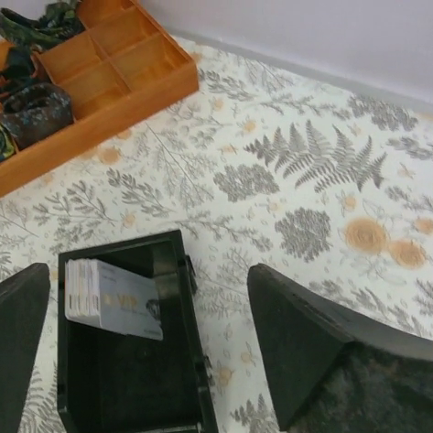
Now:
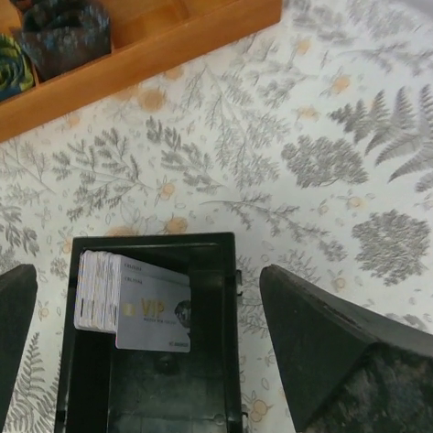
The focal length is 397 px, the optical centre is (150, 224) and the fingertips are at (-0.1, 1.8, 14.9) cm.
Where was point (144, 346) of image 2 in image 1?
[124, 330]
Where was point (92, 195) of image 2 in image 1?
[69, 233]
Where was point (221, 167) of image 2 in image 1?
[169, 197]
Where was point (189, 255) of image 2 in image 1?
[151, 261]
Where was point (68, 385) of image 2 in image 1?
[65, 378]
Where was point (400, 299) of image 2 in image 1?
[317, 270]
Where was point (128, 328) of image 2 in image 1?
[109, 313]
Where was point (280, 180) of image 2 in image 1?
[215, 199]
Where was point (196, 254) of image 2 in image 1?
[156, 258]
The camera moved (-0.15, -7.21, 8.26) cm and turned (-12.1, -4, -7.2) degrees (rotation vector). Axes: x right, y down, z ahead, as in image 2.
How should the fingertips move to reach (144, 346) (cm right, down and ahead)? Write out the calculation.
In image 1: (124, 330)
Lens distortion: small
Without the rotation = (124, 330) rotated by (12.1, 4, 7.2) degrees = (145, 242)
Parallax in y = 242 − 346 = -104 px
Pixels from centre = 242 − 224 = 18 px
Depth = (focal length × move down − pixels from centre × move ahead) / parallax = (397 × (-7.21) − 18 × 8.26) / (-104) = (-2862.37 − 148.68) / (-104) = -3011.05 / (-104) = 29.0 cm
Right of the camera = (x − centre x) × depth / focal length = (144 − 150) × 29.0 / 397 = -0.4 cm
Down from the camera = (y − centre y) × depth / focal length = (346 − 224) × 29.0 / 397 = 8.9 cm
From the fingertips = (right, down, depth) − fingertips = (-0.4, 8.9, 29.0) − (-0.1, 1.8, 14.9) = (-0.3, 7.1, 14.1) cm
Between the fingers? no
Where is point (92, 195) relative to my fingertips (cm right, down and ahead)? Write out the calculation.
In image 1: (69, 233)
Lens distortion: small
Without the rotation = (69, 233) rotated by (12.1, 4, 7.2) degrees = (101, 140)
Parallax in y = 140 − 195 = -55 px
Pixels from centre = 140 − 224 = -84 px
Depth = (focal length × move down − pixels from centre × move ahead) / parallax = (397 × (-7.21) − (-84) × 8.26) / (-55) = (-2862.37 − (-693.84)) / (-55) = -2168.53 / (-55) = 39.4 cm
Right of the camera = (x − centre x) × depth / focal length = (92 − 150) × 39.4 / 397 = -5.8 cm
Down from the camera = (y − centre y) × depth / focal length = (195 − 224) × 39.4 / 397 = -2.9 cm
From the fingertips = (right, down, depth) − fingertips = (-5.8, -2.9, 39.4) − (-0.1, 1.8, 14.9) = (-5.7, -4.7, 24.5) cm
Between the fingers? no
